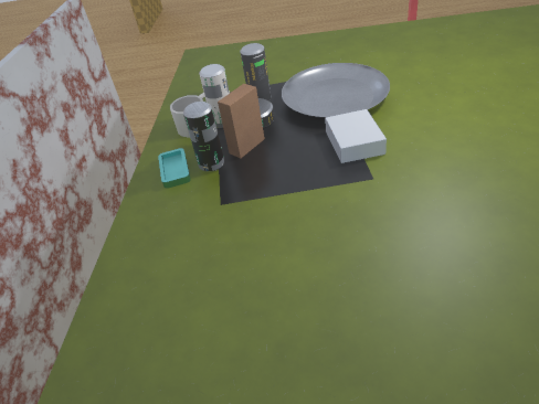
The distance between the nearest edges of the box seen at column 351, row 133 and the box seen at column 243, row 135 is 0.127 m.
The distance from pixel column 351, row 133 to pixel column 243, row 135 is 0.206 m.
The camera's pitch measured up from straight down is 47 degrees.
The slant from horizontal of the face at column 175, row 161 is 1 degree.
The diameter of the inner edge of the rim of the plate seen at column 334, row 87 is 0.232 m.
